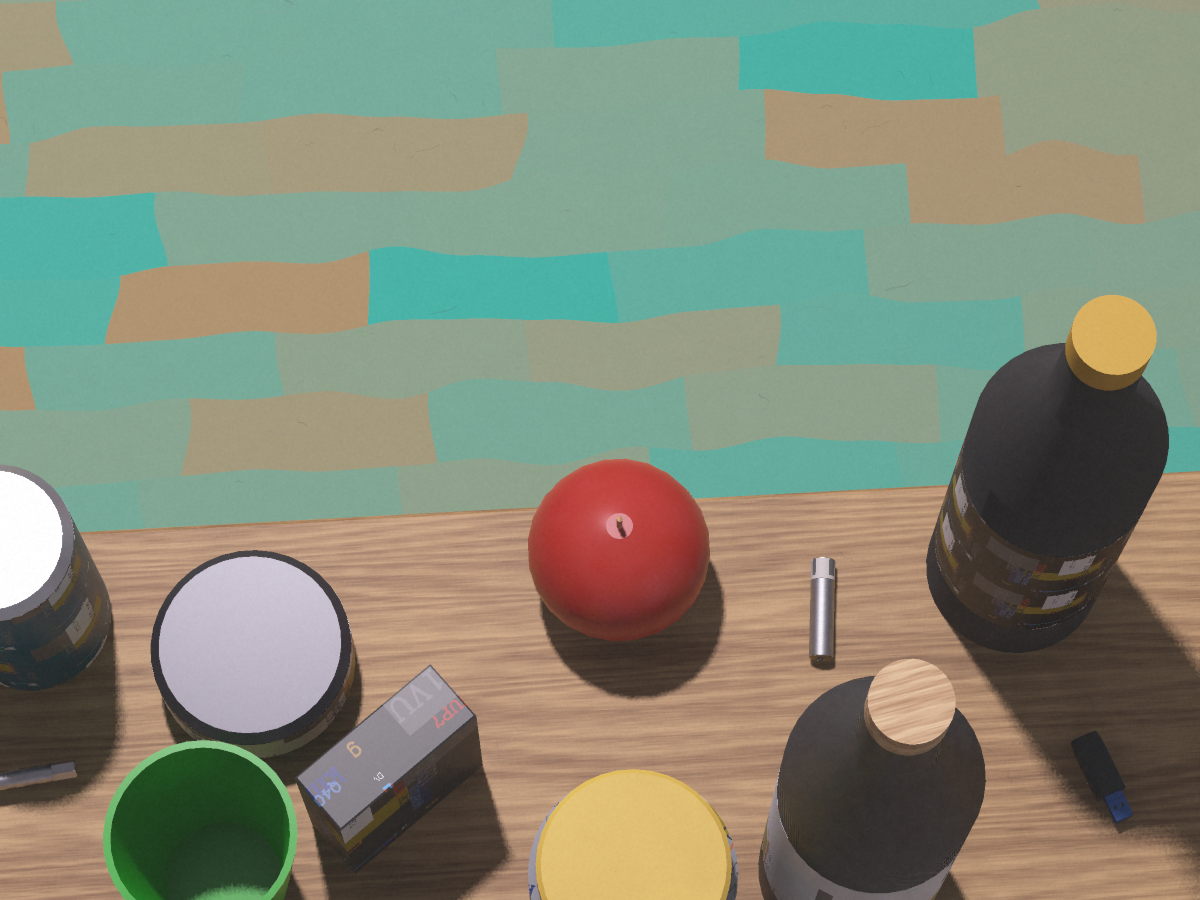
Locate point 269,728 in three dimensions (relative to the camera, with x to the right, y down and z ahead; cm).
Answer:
(-13.8, 11.7, 143.7)

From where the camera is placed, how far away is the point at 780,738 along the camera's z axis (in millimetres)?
1472

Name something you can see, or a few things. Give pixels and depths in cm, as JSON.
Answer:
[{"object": "battery", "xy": [822, 609], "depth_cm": 147.9}, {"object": "bottle", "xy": [873, 791], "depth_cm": 122.9}]

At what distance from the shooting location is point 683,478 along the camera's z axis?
2.247m

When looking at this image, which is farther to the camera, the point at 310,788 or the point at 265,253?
the point at 265,253

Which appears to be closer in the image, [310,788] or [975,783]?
[975,783]

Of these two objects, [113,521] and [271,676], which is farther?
[113,521]

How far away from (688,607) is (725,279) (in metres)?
0.856

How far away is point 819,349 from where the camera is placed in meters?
2.275

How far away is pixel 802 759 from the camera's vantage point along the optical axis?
1.263 meters

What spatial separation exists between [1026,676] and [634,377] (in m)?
0.817

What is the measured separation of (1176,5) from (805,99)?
265 mm

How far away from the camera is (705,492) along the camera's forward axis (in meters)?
2.245

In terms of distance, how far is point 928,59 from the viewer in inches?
92.13

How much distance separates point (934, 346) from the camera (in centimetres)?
227.6

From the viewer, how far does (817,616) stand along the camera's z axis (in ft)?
4.851

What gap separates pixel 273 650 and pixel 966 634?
298mm

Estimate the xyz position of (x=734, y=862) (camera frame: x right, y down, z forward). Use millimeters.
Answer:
(53, 161, 1340)
